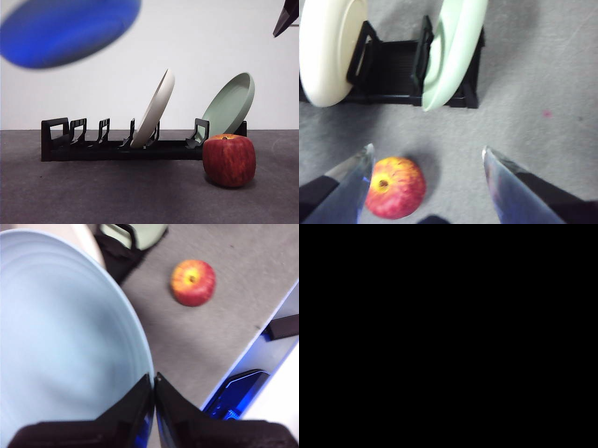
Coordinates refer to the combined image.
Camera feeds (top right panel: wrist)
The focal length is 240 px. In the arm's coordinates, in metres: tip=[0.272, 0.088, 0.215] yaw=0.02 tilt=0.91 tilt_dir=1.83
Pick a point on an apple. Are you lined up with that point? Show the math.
Apple: at (396, 186)
Spot straight below the gripper: (477, 208)
Gap right in the image ≈ -0.082 m
Gap up in the image ≈ 0.019 m
Image right, in the arm's axes = (cos(yaw), sin(yaw)) = (cos(0.02), sin(0.02)) = (1.000, 0.020)
Image up, in the arm's axes = (-sin(yaw), cos(yaw)) = (-0.020, 1.000)
Move = gap right × image right + gap up × image up = -0.082 × (1.000, 0.020) + 0.019 × (-0.020, 1.000) = (-0.082, 0.017) m
Goal = tip + move = (0.272, 0.088) + (-0.082, 0.017) = (0.190, 0.105) m
Length of the move = √((-0.082)² + 0.017²) = 0.084 m
Lined up (within 0.02 m)? 0.084 ≥ 0.02, so no
